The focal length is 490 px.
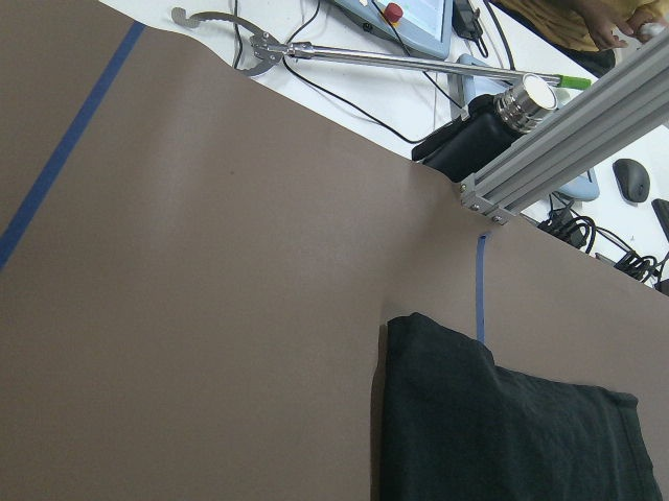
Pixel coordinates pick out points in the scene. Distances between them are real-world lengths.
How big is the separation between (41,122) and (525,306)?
484 mm

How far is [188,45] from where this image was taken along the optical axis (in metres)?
0.453

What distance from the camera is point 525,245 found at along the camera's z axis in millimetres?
576

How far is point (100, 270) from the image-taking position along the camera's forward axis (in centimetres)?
33.3

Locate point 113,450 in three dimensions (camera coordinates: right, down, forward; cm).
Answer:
(-13.4, 11.9, 29.3)

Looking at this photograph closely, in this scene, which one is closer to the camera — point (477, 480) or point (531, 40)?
point (477, 480)

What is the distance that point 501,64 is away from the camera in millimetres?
953

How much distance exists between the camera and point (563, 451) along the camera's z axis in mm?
462

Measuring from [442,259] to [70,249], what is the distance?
336mm

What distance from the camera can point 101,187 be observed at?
1.174 feet

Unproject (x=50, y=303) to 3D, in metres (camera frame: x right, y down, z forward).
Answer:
(-0.182, 0.032, 0.310)

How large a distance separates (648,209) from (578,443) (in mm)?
732

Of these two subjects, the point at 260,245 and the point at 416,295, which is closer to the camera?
the point at 260,245

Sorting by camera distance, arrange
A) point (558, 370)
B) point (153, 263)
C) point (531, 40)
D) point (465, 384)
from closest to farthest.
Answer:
point (153, 263), point (465, 384), point (558, 370), point (531, 40)

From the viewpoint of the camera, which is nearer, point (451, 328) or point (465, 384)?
point (465, 384)

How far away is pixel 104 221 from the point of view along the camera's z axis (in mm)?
348

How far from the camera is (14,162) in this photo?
0.335 meters

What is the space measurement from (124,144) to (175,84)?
8.3cm

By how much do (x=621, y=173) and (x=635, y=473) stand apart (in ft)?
2.307

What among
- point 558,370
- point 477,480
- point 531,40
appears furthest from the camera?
point 531,40

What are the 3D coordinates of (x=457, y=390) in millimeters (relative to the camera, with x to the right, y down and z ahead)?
(107, 121, 427)

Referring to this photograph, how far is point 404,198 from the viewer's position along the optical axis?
0.509 m

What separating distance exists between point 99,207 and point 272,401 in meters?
0.188
